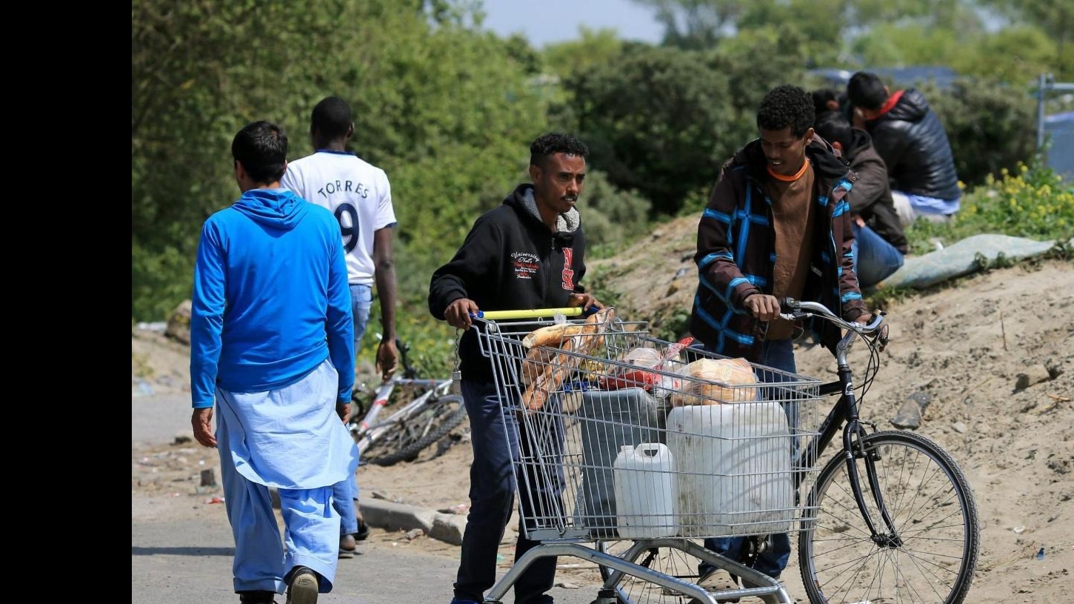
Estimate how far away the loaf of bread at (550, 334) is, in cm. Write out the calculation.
Edge pixels: (522, 340), (579, 327)
Physical size ≈ 22.4 cm
Size in pixels = √((579 − 522)² + (340 − 327)²) = 58 px
Focal length ≈ 3080 px
Distance = focal length × physical size ÷ size in pixels = 3080 × 22.4 ÷ 58 = 1189.5 cm
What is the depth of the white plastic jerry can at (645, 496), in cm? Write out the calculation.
Edge pixels: (642, 443), (648, 538)
Physical size ≈ 35.3 cm
Size in pixels = √((648 − 642)² + (538 − 443)²) = 95 px
Distance = focal length × physical size ÷ size in pixels = 3080 × 35.3 ÷ 95 = 1144.5 cm
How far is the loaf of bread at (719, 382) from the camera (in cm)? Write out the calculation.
Edge pixels: (671, 395), (757, 391)
Physical size ≈ 31.9 cm
Size in pixels = √((757 − 671)² + (395 − 391)²) = 86 px
Distance = focal length × physical size ÷ size in pixels = 3080 × 31.9 ÷ 86 = 1142.5 cm
